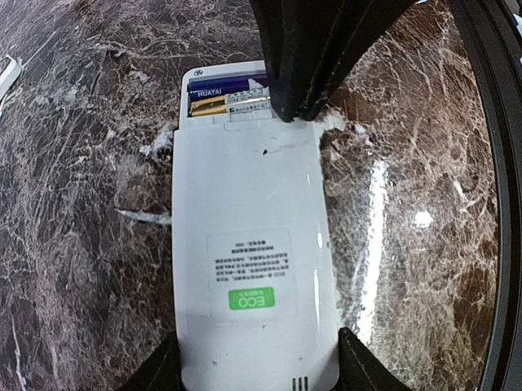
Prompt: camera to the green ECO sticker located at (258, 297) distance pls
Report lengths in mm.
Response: Around 85 mm.

